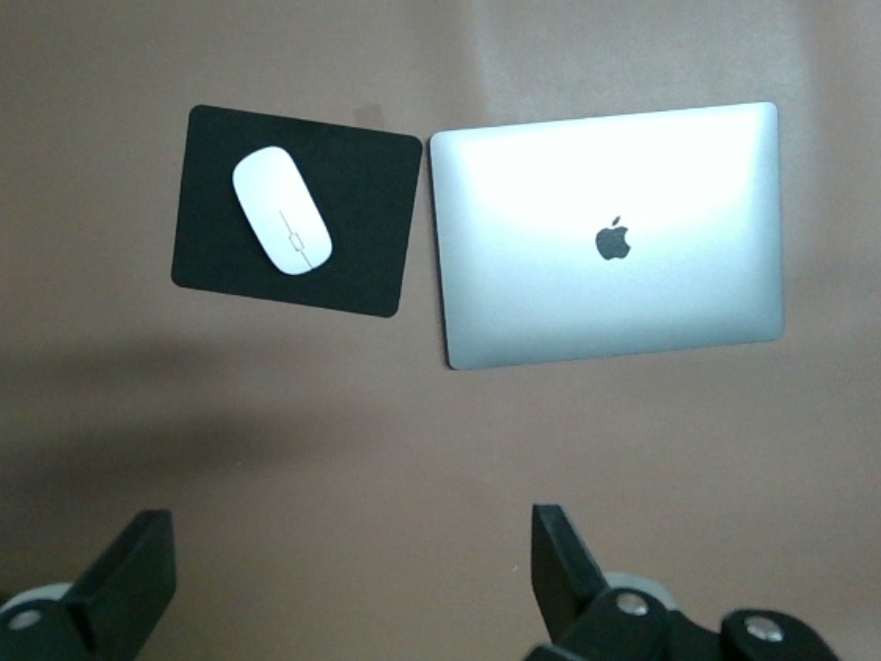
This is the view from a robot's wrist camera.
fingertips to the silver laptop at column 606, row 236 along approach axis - 38 centimetres
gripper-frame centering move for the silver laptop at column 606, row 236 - right by 20 centimetres and up by 8 centimetres
